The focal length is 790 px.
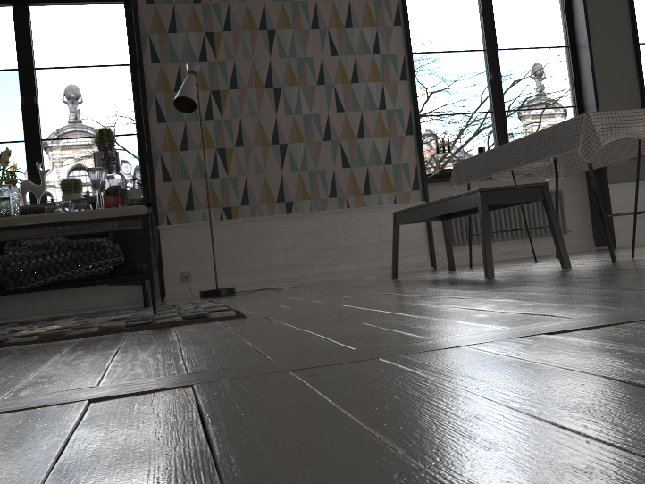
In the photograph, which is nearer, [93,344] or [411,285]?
[93,344]

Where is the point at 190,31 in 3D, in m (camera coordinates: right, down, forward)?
(-1.09, -1.75, 6.58)

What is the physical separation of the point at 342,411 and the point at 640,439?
38cm

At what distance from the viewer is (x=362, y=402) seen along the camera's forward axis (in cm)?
98

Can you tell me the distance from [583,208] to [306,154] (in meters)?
2.82

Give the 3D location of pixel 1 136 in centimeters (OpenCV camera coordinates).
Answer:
(-1418, -470, 3562)

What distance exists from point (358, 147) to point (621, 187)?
101 inches

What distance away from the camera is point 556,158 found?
18.9 feet

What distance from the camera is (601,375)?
0.95 m

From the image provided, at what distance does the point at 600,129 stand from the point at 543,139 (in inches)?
18.8

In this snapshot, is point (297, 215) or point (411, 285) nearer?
point (411, 285)

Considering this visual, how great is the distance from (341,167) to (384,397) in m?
5.85

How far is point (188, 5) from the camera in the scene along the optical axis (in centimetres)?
658

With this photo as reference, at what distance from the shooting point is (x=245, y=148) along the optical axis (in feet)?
21.7

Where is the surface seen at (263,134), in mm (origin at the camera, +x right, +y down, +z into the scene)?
(-490, -906, 6659)

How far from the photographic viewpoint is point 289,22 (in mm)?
6749

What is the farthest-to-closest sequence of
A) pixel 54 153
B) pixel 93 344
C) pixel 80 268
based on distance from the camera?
pixel 54 153 → pixel 80 268 → pixel 93 344

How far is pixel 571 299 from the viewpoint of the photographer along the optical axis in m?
2.13

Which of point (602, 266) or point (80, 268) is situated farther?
point (80, 268)

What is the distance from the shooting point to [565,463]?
2.04 ft

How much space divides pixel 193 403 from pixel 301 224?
18.2 feet

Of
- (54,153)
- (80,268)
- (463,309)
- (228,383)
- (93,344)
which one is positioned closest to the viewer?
(228,383)

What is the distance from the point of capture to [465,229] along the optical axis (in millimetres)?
7254
